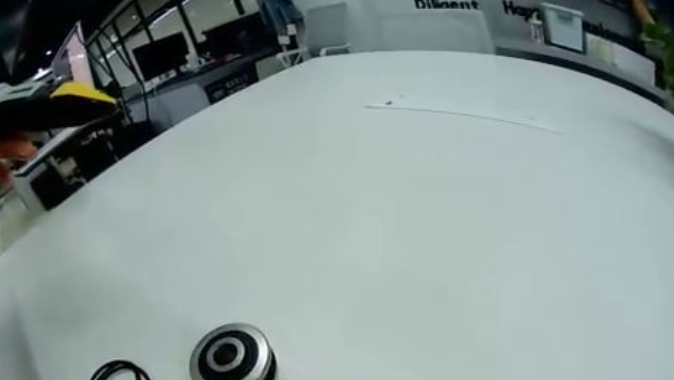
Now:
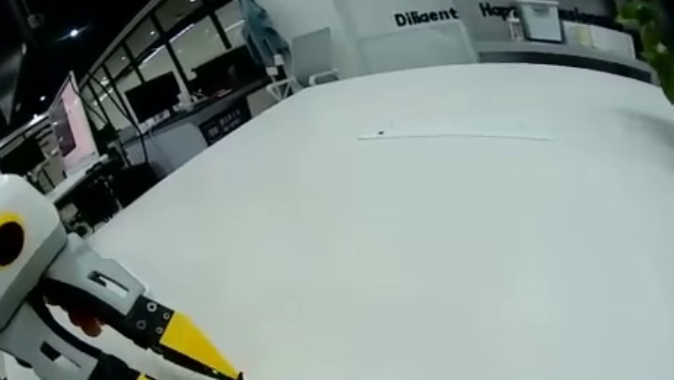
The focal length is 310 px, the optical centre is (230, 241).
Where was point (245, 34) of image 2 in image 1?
[260, 1]
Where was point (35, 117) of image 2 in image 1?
[40, 72]
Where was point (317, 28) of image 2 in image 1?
[334, 2]
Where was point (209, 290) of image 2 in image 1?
[198, 242]
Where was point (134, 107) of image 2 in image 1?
[141, 65]
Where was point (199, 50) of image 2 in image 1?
[211, 14]
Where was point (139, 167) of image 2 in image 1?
[140, 124]
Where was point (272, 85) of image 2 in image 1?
[282, 54]
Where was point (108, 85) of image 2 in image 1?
[117, 42]
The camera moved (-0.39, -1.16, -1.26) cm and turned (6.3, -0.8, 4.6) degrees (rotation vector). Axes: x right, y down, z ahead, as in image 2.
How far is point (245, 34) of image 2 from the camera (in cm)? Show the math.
Match in image 1: (260, 1)
Lens distortion: too large to triangulate
Estimated depth ≈ 211.6 cm
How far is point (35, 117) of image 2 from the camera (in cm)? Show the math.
Match in image 1: (40, 72)
Lens distortion: too large to triangulate
Estimated depth ≈ 440.1 cm
